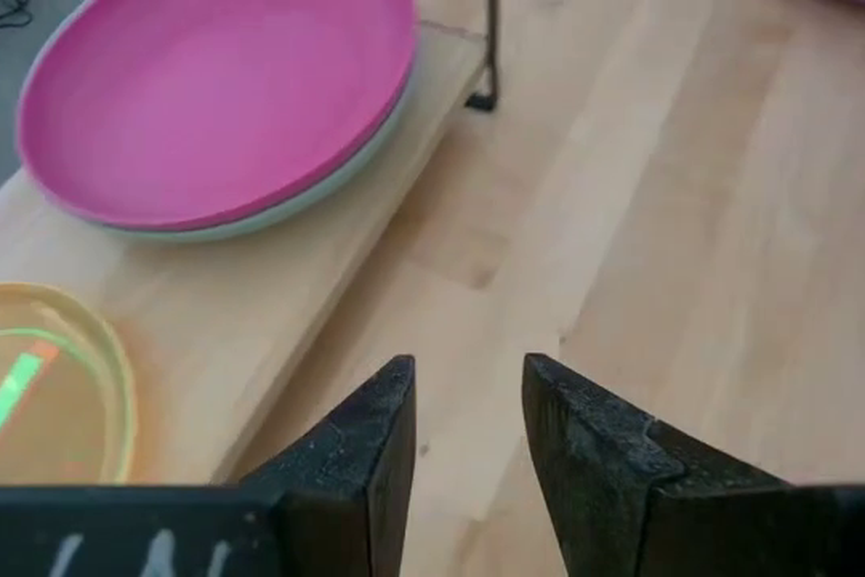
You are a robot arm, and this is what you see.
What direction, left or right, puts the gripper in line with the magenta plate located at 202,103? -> I'm going with left.
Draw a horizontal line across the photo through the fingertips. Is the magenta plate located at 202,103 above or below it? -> In the photo, the magenta plate located at 202,103 is above the fingertips.
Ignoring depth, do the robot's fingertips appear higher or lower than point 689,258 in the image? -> The robot's fingertips are lower in the image.
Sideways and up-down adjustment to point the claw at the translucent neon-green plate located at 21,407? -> The move is 6.9 inches left and 2.4 inches down.
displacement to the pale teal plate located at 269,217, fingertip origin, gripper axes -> 2.9 inches left, 0.5 inches up and 4.4 inches forward from the fingertips.
